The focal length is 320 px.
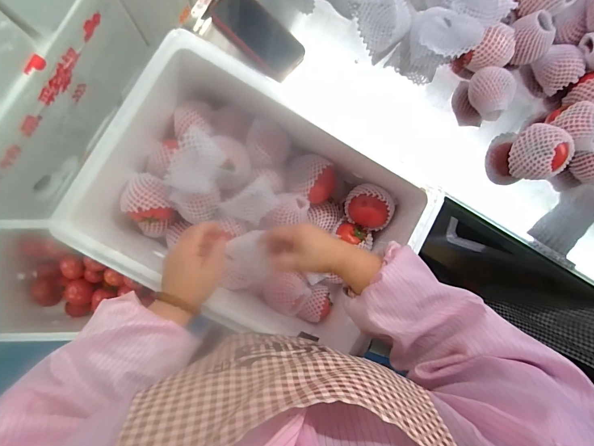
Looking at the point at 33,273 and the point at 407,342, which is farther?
the point at 33,273

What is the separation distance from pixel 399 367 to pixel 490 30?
0.560 m

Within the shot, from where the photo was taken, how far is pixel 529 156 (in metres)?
0.553

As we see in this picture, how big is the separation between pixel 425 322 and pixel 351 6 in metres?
0.561

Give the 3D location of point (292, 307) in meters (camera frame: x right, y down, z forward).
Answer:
(-0.008, 0.163, 0.628)

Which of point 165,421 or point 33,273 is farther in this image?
point 33,273

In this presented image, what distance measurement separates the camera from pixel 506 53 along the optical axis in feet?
1.841

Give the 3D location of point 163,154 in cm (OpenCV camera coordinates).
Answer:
(-22.9, -11.7, 56.4)

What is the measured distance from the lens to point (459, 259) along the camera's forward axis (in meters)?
1.199

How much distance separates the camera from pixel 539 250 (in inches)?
23.04

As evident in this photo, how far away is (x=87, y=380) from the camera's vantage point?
1.082 feet

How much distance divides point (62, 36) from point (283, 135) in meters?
0.428

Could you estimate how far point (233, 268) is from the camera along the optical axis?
0.572m

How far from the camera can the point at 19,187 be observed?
2.280 feet

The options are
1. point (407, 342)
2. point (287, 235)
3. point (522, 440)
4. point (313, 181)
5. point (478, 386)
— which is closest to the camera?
point (522, 440)

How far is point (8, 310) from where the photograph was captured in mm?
1048

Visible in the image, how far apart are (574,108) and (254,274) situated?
63.1cm

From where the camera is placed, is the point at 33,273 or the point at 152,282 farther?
the point at 33,273

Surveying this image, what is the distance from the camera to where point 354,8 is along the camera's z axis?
591 millimetres

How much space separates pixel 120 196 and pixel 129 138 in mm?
104

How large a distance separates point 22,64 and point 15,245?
736mm

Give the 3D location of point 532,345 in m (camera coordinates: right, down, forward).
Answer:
(0.240, 0.125, 0.323)

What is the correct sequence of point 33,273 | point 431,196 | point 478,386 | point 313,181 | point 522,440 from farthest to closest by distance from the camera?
point 33,273
point 313,181
point 431,196
point 478,386
point 522,440
